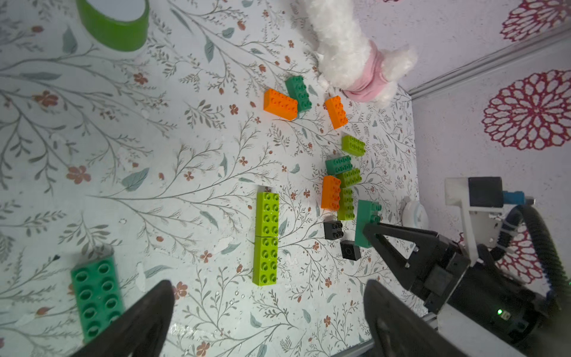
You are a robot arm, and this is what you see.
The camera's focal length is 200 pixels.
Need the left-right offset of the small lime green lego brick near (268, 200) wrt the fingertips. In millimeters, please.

5 mm to the left.

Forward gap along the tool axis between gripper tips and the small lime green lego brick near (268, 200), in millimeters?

201 mm.

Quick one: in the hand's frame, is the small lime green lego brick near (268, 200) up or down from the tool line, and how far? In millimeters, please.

84 mm down.

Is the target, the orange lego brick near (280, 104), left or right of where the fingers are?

Right.

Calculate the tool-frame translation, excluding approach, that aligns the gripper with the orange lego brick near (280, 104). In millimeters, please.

15 mm to the right; 35 mm up.

